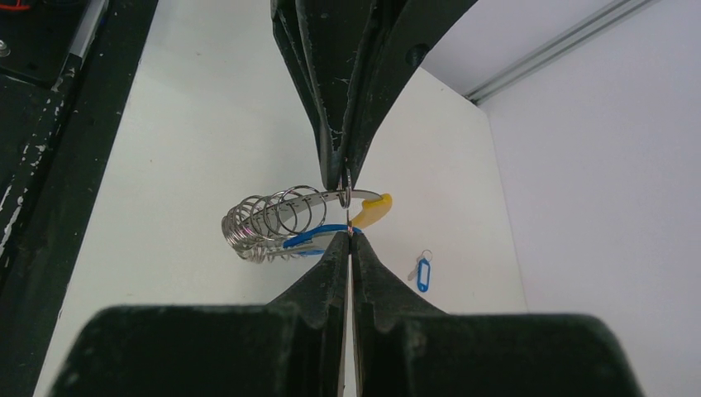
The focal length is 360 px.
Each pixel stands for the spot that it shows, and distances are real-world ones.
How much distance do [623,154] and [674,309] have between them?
25.9 centimetres

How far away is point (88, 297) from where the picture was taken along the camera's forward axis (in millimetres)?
261

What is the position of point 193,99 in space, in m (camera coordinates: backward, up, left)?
(-0.369, 0.103, 0.168)

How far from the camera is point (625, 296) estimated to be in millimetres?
564

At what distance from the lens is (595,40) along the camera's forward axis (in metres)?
0.699

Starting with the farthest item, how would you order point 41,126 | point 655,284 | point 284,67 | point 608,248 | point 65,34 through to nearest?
1. point 608,248
2. point 655,284
3. point 284,67
4. point 65,34
5. point 41,126

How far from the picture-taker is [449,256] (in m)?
0.570

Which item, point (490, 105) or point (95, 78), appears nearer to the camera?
point (95, 78)

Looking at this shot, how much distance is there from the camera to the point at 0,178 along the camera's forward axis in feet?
0.820

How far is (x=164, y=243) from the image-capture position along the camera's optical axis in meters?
0.306

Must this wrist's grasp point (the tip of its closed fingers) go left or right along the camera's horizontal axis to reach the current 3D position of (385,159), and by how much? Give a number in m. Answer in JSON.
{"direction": "right", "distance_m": 0.051}

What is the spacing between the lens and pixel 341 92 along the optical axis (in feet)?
0.394

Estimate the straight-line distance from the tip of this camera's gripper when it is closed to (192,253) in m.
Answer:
0.224

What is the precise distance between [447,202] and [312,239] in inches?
19.25

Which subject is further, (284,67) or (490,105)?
(490,105)

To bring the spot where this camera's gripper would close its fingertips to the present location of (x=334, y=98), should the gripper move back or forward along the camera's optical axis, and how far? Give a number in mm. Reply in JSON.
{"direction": "back", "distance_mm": 27}

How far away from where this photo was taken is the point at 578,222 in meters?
0.645

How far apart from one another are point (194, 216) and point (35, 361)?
147mm

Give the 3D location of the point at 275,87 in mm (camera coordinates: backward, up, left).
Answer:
(-448, 141, 98)

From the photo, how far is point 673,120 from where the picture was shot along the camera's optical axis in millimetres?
571

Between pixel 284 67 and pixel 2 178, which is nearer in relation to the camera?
pixel 2 178

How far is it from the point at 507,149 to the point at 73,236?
78.1 cm

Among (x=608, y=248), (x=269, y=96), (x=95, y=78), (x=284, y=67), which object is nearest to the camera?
(x=95, y=78)

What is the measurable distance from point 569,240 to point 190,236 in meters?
0.636

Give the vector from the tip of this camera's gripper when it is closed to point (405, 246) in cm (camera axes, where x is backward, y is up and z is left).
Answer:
(-36.0, -5.0, -7.6)

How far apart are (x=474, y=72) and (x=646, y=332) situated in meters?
0.602

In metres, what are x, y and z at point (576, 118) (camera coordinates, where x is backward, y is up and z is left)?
(-0.691, 0.157, -0.437)
